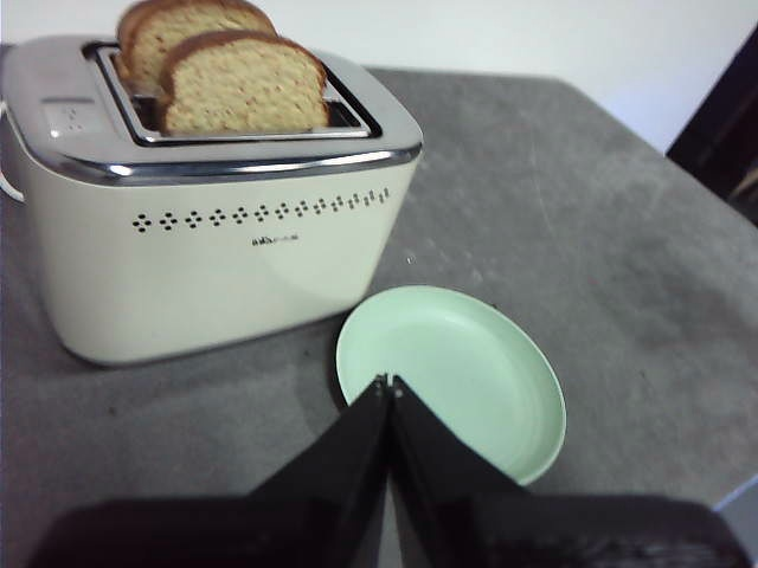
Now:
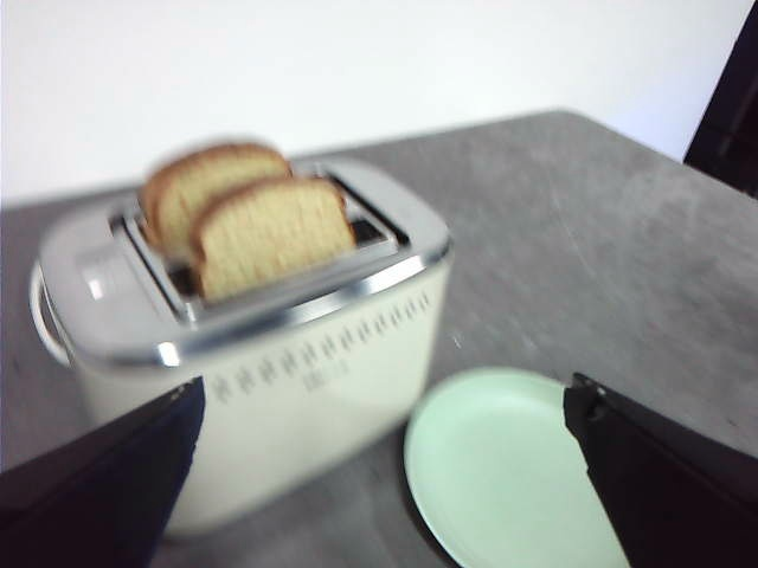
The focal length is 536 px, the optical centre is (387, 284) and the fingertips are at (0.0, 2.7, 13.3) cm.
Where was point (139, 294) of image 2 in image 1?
[100, 113]
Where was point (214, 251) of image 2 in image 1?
[184, 88]
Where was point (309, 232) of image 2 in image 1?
[283, 96]
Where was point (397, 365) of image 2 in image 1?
[347, 251]
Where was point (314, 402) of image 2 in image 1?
[259, 263]
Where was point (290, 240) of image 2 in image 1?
[263, 99]
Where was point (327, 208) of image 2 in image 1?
[306, 78]
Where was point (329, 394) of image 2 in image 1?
[276, 259]
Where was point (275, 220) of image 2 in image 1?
[251, 74]
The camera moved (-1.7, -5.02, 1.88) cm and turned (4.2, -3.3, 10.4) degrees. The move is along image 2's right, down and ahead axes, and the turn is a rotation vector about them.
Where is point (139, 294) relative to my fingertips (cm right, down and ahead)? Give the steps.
In image 1: (100, 113)
Lens distortion: small
Corrected for the turn = (100, 113) rotated by (-4.2, 3.3, -10.4) degrees = (122, 208)
Shift in y = 208 - 294 = -86 px
Pixels from centre = 208 - 284 = -76 px
Depth = (focal length * move down - pixels from centre * move ahead) / shift = (536 * (-5.02) - (-76) * 1.88) / (-86) = (-2690.72 - (-142.88)) / (-86) = -2547.84 / (-86) = 29.6 cm
Right of the camera = (x - centre x) * depth / focal length = (139 - 387) * 29.6 / 536 = -13.7 cm
Down from the camera = (y - centre y) * depth / focal length = (294 - 284) * 29.6 / 536 = 0.6 cm
From the fingertips = (right, down, depth) - fingertips = (-13.7, 0.6, 29.6) - (0.0, 2.7, 13.3) = (-13.7, -2.1, 16.3) cm
Would closing now pinch that exact spot? no
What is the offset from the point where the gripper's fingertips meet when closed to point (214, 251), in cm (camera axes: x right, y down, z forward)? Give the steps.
In image 1: (184, 88)
Lens distortion: small
Corrected for the turn = (184, 88) rotated by (-4.2, 3.3, -10.4) degrees = (195, 170)
Shift in y = 170 - 251 = -81 px
Pixels from centre = 170 - 284 = -114 px
Depth = (focal length * move down - pixels from centre * move ahead) / shift = (536 * (-5.02) - (-114) * 1.88) / (-81) = (-2690.72 - (-214.32)) / (-81) = -2476.4 / (-81) = 30.6 cm
Right of the camera = (x - centre x) * depth / focal length = (214 - 387) * 30.6 / 536 = -9.9 cm
Down from the camera = (y - centre y) * depth / focal length = (251 - 284) * 30.6 / 536 = -1.9 cm
From the fingertips = (right, down, depth) - fingertips = (-9.9, -1.9, 30.6) - (0.0, 2.7, 13.3) = (-9.9, -4.6, 17.3) cm
Would closing now pinch that exact spot? no
